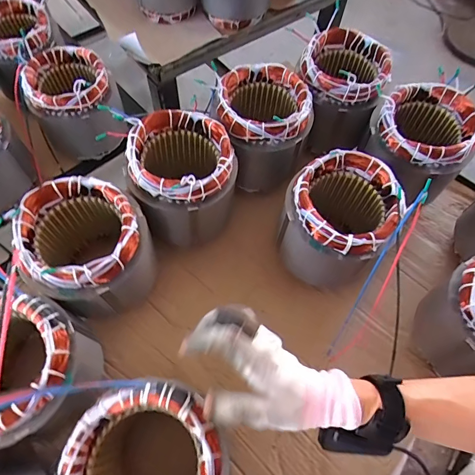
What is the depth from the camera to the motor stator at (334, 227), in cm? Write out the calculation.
Opposite edges: (336, 149), (336, 287)
Actual size across the line of sight ≈ 20.2 cm
Size in pixels = 287 − 149 = 138 px
Focal length ≈ 370 px
Depth = focal length × actual size ÷ size in pixels = 370 × 20.2 ÷ 138 = 54.2 cm
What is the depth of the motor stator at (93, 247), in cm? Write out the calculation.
Opposite edges: (12, 246), (154, 247)
Actual size across the line of sight ≈ 18.6 cm
Size in pixels = √((154 − 12)² + (247 − 246)²) = 142 px
Depth = focal length × actual size ÷ size in pixels = 370 × 18.6 ÷ 142 = 48.5 cm
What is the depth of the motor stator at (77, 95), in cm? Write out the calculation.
Opposite edges: (42, 50), (110, 153)
Actual size across the line of sight ≈ 23.2 cm
Size in pixels = √((110 − 42)² + (153 − 50)²) = 123 px
Depth = focal length × actual size ÷ size in pixels = 370 × 23.2 ÷ 123 = 69.8 cm
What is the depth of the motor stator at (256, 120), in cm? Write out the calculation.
Opposite edges: (262, 63), (262, 192)
Actual size across the line of sight ≈ 21.6 cm
Size in pixels = 192 − 63 = 129 px
Depth = focal length × actual size ÷ size in pixels = 370 × 21.6 ÷ 129 = 62.0 cm
